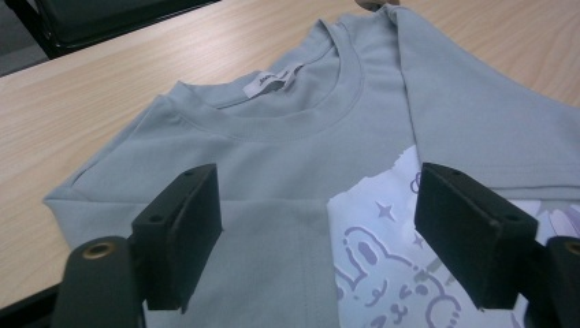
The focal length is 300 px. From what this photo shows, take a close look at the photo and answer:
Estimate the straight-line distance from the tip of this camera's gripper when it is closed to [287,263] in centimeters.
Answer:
7.5

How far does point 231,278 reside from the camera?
16.4cm

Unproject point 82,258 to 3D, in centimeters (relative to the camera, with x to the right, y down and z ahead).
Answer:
(-4.4, 2.0, 6.3)

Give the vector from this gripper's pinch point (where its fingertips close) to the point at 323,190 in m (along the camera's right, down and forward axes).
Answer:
(0.012, 0.010, 0.080)

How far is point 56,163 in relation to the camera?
196 millimetres

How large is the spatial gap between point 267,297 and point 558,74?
12.24 inches

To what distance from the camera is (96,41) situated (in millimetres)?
650

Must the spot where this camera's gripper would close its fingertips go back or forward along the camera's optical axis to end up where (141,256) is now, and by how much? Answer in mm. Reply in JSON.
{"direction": "back", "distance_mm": 46}

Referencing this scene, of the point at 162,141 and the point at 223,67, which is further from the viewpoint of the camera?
the point at 223,67

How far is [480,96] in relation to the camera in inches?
9.59

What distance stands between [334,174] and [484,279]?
0.131 metres

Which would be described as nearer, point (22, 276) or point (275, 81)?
point (22, 276)

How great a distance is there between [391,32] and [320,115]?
12.9 cm

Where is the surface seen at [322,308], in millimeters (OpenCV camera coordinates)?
(17, 77, 158)

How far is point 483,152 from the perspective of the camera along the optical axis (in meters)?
0.214

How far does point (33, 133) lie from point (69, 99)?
0.035 m

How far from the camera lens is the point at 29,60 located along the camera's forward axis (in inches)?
43.29

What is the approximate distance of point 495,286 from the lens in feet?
0.234

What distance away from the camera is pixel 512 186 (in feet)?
0.645

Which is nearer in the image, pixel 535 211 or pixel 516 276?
pixel 516 276

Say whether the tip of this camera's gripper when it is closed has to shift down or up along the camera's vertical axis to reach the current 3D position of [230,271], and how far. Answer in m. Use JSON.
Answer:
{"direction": "down", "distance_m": 0.052}

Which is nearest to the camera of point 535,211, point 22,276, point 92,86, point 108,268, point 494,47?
point 108,268

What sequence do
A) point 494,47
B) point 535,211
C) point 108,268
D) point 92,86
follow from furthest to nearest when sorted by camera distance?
point 494,47 > point 92,86 > point 535,211 > point 108,268

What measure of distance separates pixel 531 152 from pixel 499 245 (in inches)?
7.63

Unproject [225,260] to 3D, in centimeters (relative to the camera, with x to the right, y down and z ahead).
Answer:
(-3.7, 5.5, 16.8)

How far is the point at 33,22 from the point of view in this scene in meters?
0.604

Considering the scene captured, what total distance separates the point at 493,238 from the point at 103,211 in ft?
0.621
